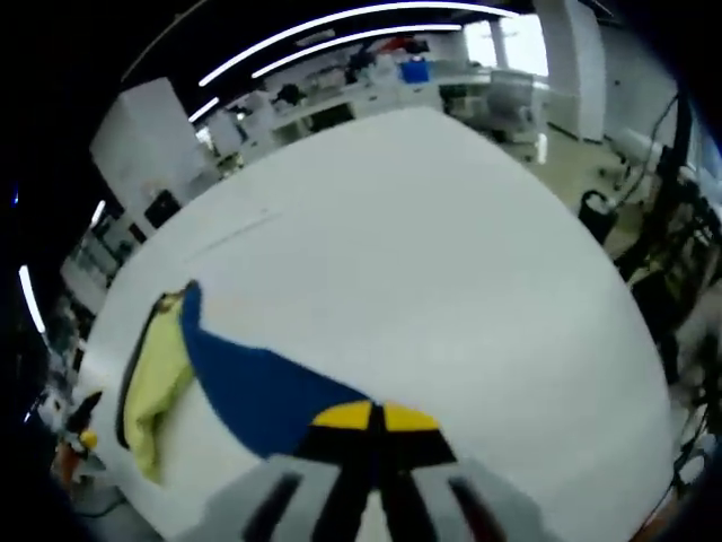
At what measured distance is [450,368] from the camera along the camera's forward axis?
167 millimetres

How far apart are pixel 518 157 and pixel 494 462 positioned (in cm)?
266.3

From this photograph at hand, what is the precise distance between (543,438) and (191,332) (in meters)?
0.412

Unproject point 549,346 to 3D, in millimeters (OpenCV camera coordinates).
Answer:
(144, 43, 149)

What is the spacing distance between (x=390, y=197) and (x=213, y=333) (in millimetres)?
315

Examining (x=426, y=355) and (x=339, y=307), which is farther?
(x=339, y=307)

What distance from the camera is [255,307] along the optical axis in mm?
267

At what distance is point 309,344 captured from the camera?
215 millimetres

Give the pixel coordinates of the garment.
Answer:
(152, 378)

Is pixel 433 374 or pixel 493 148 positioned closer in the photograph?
pixel 433 374

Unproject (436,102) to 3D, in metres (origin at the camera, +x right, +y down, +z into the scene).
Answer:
(0.581, -1.741, 1.577)

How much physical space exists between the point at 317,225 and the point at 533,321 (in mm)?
299

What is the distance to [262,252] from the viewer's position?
0.337 meters

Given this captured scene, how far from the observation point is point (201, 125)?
3.006 metres

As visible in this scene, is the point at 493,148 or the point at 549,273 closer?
the point at 549,273

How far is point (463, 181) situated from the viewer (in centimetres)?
30.6

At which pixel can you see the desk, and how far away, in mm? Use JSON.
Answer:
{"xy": [451, 260], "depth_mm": 228}

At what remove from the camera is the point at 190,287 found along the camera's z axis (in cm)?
33.9

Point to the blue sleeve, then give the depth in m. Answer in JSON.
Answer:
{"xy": [254, 390], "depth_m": 0.188}

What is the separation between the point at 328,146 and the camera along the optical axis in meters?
0.589
